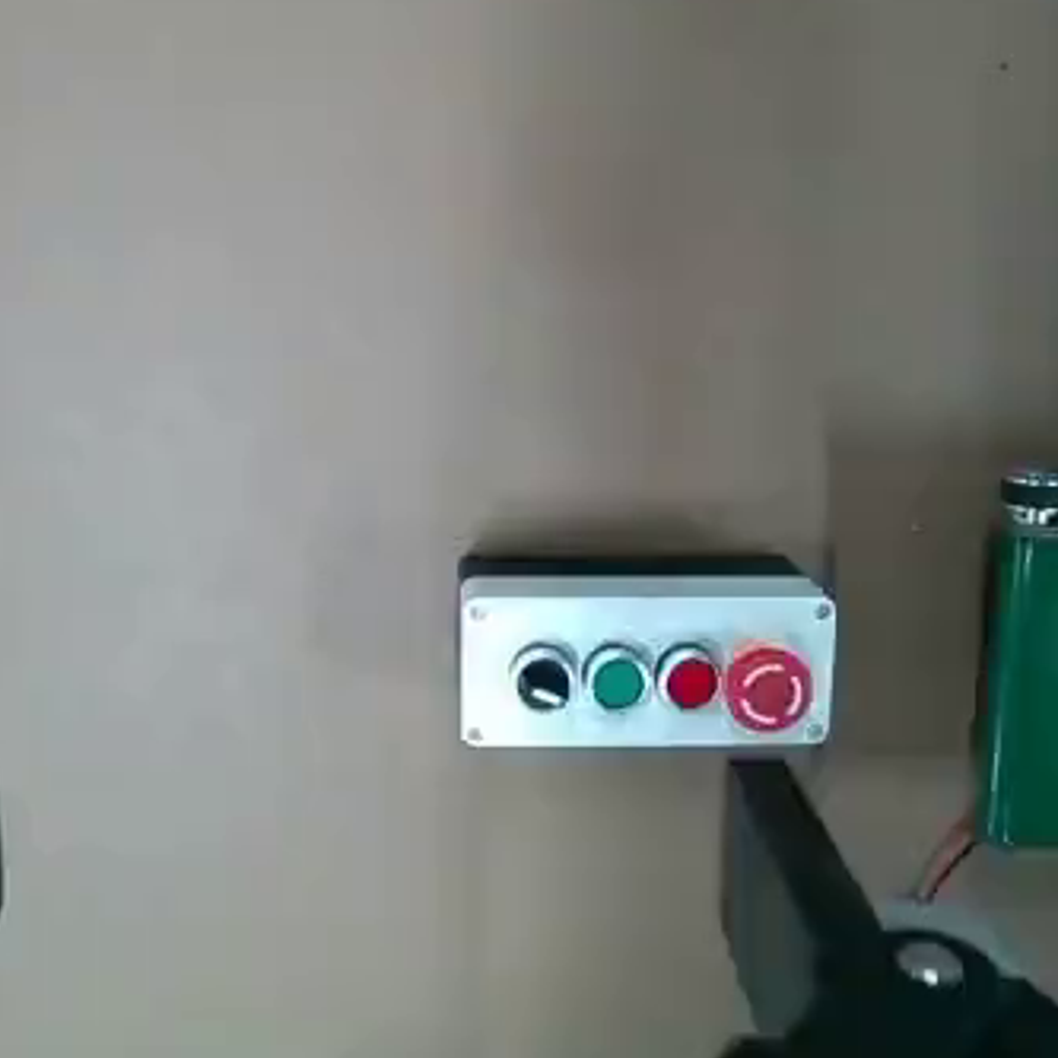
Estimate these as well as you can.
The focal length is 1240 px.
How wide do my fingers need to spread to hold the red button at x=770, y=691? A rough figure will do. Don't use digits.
Four centimetres.
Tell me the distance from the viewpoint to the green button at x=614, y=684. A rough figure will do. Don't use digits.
Fifty-five centimetres.
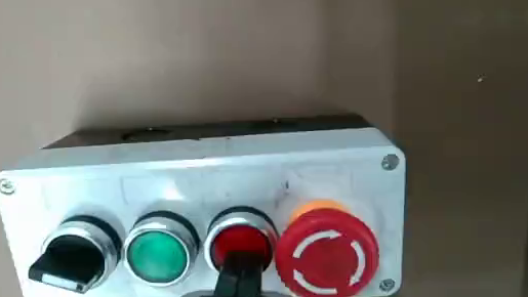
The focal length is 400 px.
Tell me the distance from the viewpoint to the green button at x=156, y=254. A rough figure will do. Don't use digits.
Sixteen centimetres.
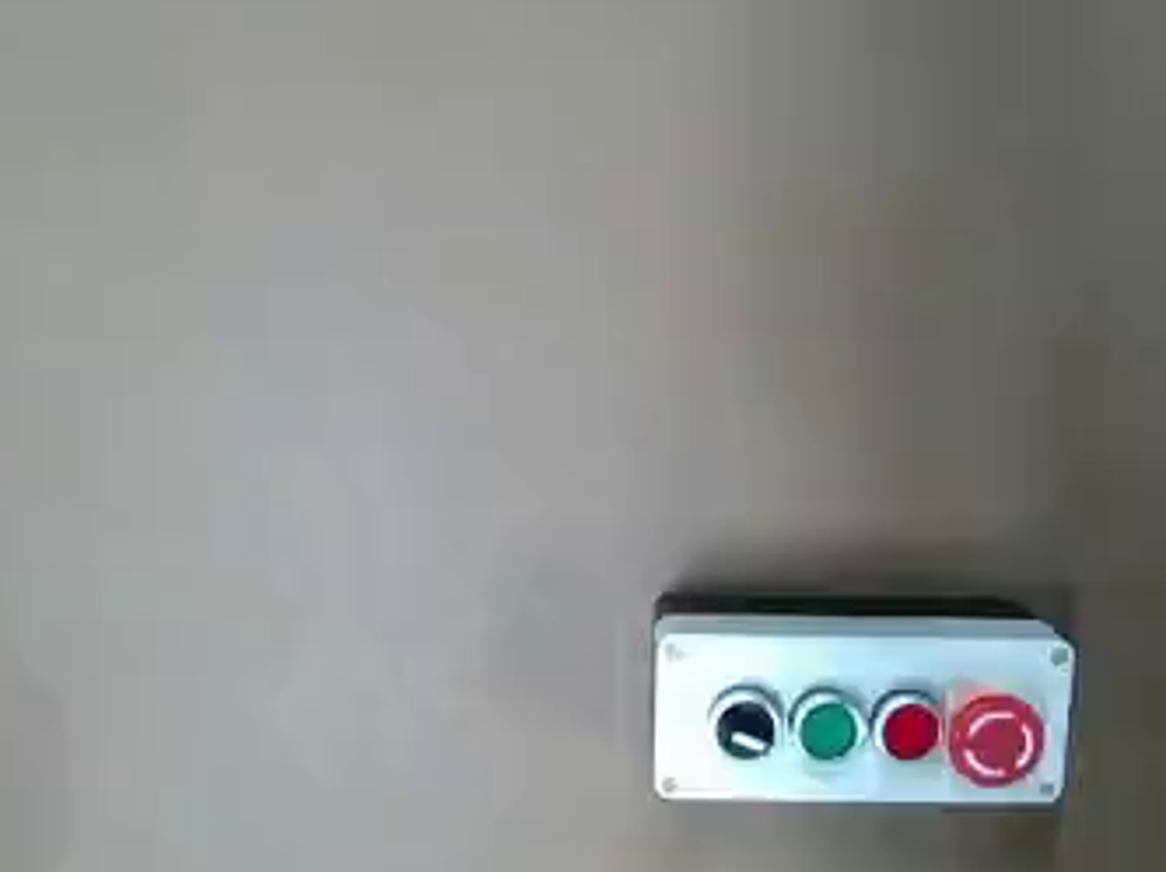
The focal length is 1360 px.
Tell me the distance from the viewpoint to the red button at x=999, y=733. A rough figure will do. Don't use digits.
Fifty-four centimetres.
